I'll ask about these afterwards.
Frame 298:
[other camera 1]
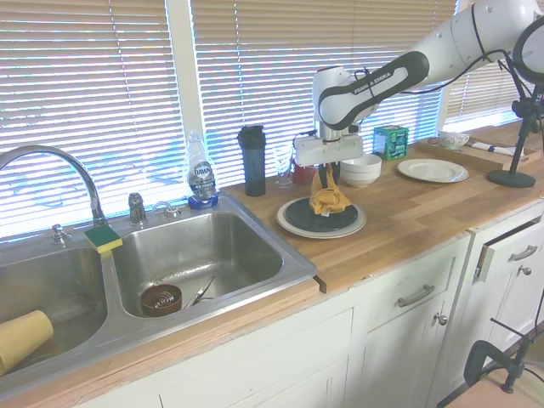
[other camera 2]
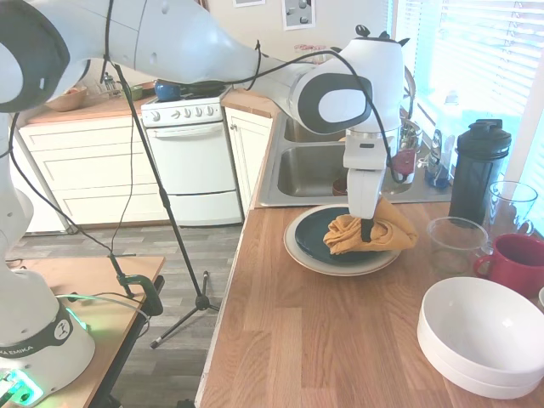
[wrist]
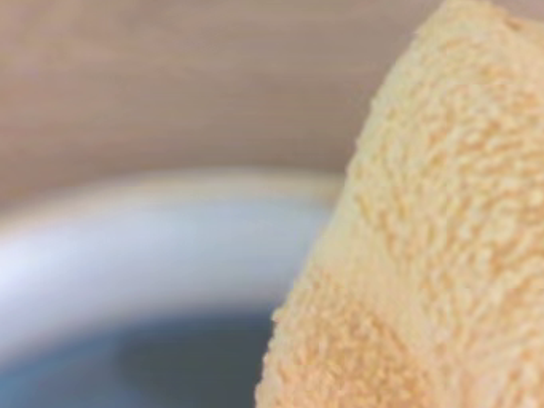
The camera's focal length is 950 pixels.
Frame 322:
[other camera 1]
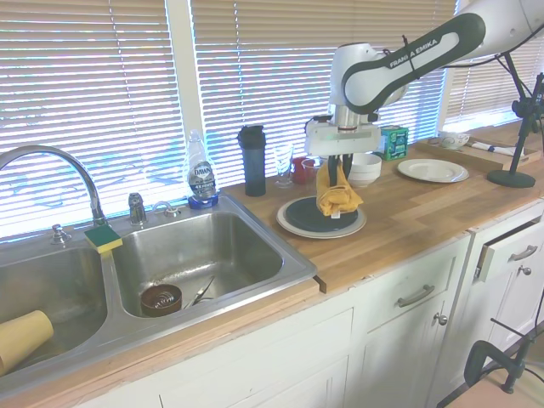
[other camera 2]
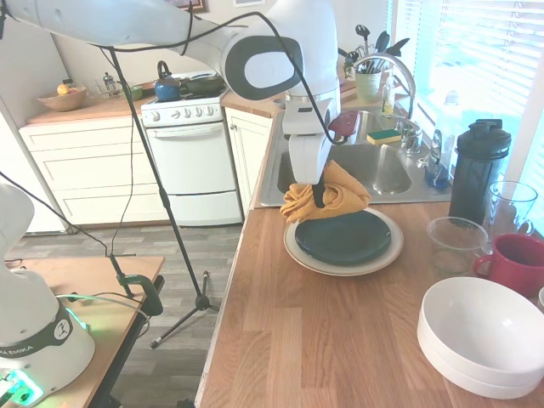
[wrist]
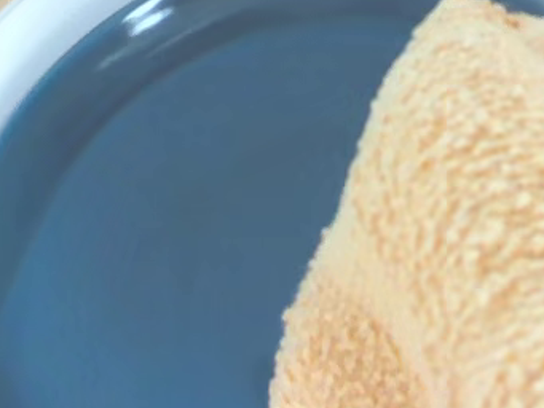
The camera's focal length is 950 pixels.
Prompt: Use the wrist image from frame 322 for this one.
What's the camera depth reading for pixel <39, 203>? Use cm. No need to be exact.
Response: 28 centimetres

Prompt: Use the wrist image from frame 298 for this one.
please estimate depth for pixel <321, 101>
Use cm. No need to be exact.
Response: 21 centimetres

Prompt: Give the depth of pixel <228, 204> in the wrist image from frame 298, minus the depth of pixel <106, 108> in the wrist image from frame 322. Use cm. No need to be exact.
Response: -7 centimetres

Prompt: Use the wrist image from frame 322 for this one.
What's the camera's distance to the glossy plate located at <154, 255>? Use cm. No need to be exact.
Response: 27 centimetres

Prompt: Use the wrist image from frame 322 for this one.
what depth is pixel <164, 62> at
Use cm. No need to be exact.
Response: 27 centimetres

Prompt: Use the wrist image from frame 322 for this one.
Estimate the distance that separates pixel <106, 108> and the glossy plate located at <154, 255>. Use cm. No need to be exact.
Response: 4 centimetres

